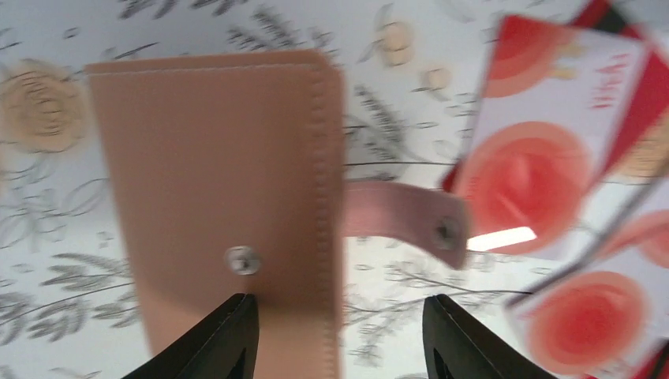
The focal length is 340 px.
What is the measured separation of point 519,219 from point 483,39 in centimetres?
7.0

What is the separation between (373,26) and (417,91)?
0.087ft

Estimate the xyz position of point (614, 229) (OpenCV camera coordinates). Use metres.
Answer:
(0.116, 0.017, 0.140)

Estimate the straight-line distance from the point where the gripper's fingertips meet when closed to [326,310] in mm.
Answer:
5

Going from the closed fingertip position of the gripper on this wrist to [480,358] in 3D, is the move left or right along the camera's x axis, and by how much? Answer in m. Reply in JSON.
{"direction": "right", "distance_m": 0.025}

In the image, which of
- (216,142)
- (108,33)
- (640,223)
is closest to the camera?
(216,142)

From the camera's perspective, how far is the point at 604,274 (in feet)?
0.478

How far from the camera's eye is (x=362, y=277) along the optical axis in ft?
0.456

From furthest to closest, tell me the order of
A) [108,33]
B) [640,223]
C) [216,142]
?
[640,223] > [108,33] > [216,142]

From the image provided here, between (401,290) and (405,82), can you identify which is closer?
(405,82)

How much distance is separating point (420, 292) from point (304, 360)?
0.200ft

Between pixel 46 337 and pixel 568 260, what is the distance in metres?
0.218

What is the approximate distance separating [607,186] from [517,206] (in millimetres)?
37

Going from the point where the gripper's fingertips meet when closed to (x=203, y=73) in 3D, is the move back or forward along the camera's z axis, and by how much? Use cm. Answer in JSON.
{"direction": "back", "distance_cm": 1.7}

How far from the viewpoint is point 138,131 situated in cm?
8.8

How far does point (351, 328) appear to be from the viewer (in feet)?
0.479

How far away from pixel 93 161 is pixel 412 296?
0.132 m

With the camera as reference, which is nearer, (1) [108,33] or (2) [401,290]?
(1) [108,33]

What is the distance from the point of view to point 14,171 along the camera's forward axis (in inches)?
4.63

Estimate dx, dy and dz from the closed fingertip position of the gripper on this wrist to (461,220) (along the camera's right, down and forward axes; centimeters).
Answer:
(3.6, -2.5, 0.7)

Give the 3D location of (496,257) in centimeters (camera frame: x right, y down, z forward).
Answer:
(6.6, 2.9, 14.0)

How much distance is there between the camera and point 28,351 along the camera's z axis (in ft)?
0.454

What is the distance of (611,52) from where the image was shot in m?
0.119

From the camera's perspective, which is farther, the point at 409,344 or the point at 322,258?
the point at 409,344

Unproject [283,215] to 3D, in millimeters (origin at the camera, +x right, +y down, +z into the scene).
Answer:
(-13, 7, 88)

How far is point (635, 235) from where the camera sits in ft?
0.463

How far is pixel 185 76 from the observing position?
0.261 ft
